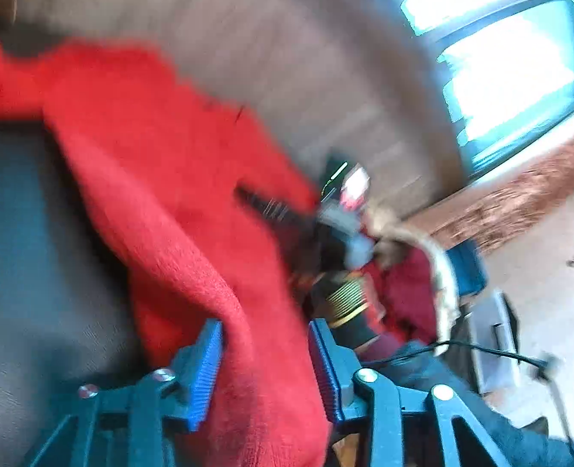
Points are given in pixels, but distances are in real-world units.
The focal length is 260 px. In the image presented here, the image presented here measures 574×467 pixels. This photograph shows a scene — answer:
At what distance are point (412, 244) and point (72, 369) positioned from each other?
0.736 meters

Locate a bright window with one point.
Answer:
(507, 62)

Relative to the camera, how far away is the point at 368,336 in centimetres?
27.7

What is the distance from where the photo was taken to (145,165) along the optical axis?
0.219 metres

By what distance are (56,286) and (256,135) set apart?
0.399 metres

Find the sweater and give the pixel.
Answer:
(168,195)

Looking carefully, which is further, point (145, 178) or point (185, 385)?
point (145, 178)

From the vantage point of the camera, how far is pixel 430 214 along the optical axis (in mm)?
852

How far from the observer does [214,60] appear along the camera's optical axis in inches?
15.59

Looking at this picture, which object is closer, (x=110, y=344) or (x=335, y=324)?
(x=110, y=344)

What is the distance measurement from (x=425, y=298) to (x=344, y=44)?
610 millimetres

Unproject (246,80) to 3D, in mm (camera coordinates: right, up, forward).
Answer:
(-73, 299, 446)

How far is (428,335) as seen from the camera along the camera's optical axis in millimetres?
569

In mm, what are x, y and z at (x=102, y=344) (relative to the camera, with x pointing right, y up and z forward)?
(-124, -75, 134)

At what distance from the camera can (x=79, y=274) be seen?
0.143 metres

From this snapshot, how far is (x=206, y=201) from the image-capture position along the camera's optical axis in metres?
0.257

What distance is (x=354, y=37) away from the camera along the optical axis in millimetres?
394

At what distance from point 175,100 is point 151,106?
2.08 inches

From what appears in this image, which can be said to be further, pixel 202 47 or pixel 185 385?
pixel 202 47

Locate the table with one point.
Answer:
(5, 255)
